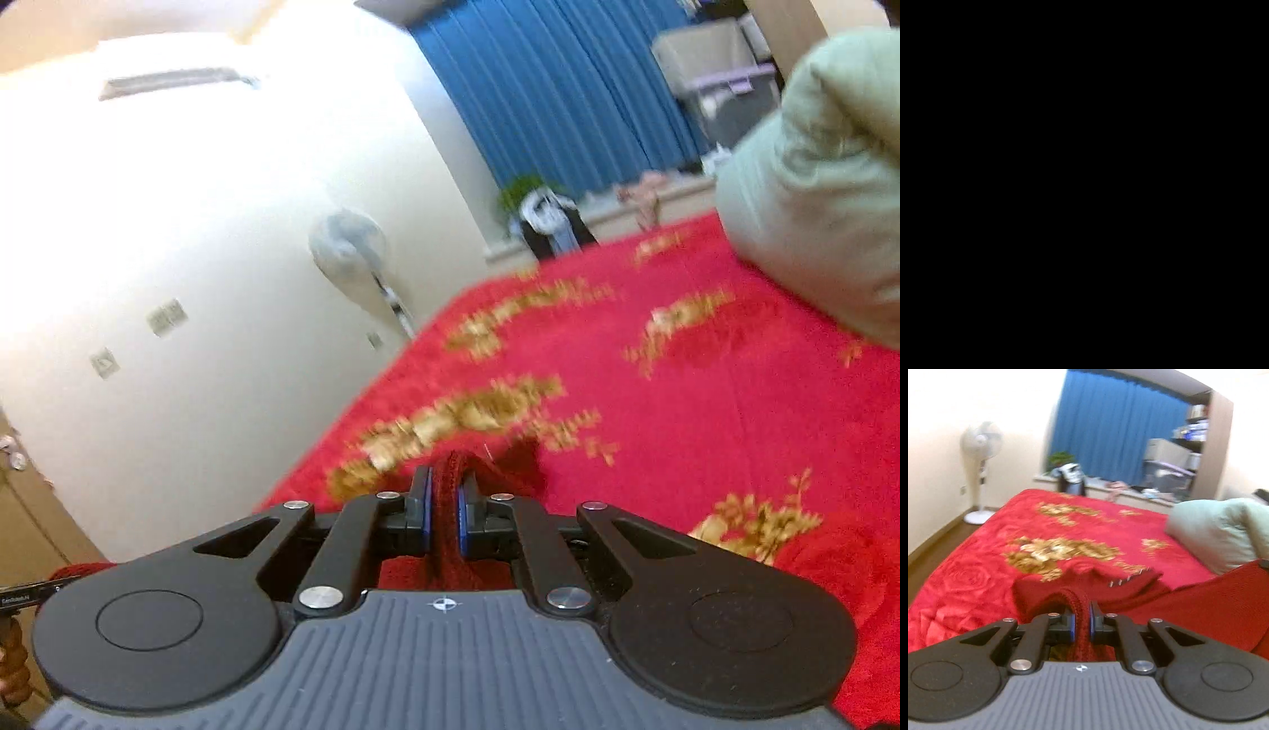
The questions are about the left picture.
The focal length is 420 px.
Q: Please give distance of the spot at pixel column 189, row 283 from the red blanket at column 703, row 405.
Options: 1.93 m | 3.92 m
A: 1.93 m
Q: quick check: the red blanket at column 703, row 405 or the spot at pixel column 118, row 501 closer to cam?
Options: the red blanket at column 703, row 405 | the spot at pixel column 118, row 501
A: the red blanket at column 703, row 405
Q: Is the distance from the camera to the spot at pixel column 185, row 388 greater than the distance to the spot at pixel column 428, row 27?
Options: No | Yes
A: No
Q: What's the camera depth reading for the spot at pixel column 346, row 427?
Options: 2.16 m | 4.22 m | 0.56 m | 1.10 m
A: 1.10 m
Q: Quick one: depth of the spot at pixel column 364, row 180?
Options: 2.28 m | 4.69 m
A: 2.28 m
